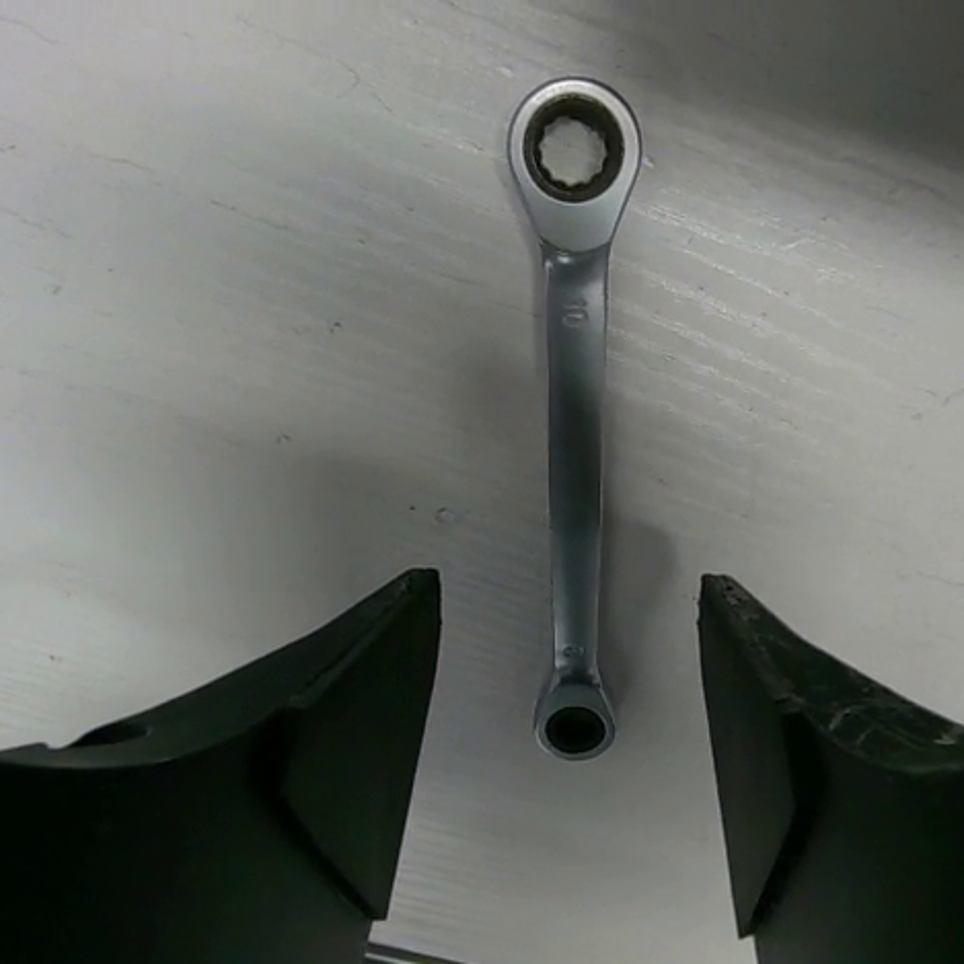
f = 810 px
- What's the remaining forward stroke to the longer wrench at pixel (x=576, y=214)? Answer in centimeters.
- ~4.4 centimeters.
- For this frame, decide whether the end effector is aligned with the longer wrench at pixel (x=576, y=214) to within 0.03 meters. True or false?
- False.
